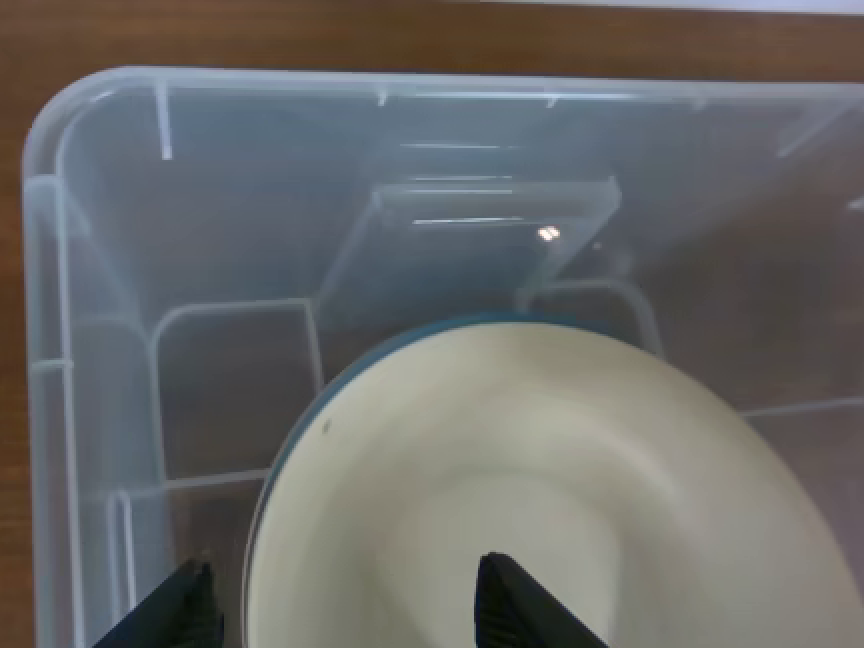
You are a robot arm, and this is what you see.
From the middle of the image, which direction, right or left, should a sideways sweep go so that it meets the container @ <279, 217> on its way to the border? left
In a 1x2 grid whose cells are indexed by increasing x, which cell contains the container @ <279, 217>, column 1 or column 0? column 0
